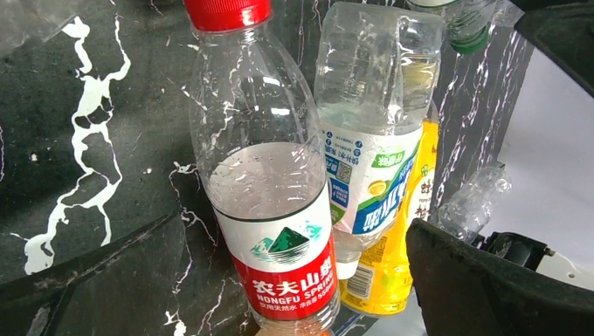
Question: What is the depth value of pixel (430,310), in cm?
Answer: 11.9 centimeters

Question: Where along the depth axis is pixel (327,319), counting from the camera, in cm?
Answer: 24.4 centimeters

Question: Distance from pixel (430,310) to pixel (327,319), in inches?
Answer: 5.4 inches

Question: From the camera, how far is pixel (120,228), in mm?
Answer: 182 millimeters

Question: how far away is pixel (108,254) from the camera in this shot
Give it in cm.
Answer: 10.0 centimeters

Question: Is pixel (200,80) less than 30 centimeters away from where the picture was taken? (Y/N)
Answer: Y

